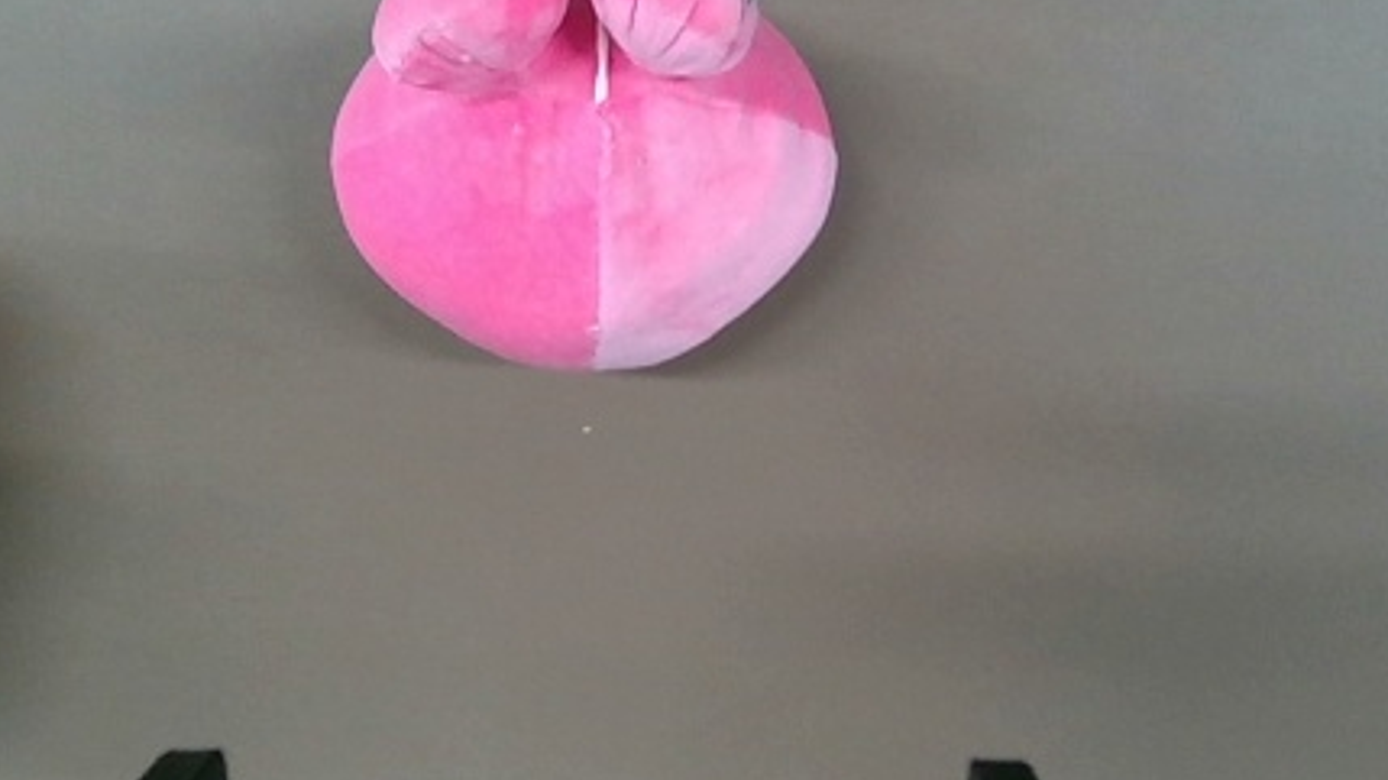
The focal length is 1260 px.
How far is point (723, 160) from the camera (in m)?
0.42
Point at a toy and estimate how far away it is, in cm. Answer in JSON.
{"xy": [590, 186], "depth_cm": 40.9}
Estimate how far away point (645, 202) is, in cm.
41.4
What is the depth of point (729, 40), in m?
0.37
